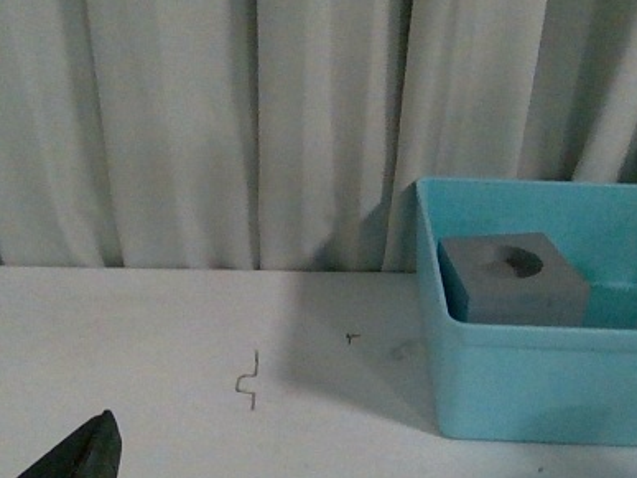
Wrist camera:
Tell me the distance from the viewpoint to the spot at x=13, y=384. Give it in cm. 50.1 cm.
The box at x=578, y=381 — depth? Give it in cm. 41.7 cm.
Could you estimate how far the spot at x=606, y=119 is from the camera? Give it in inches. 22.8 in.
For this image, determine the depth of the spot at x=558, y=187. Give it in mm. 604 mm.
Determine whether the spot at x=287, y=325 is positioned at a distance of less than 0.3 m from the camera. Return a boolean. False
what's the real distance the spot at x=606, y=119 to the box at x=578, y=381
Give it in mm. 268 mm.
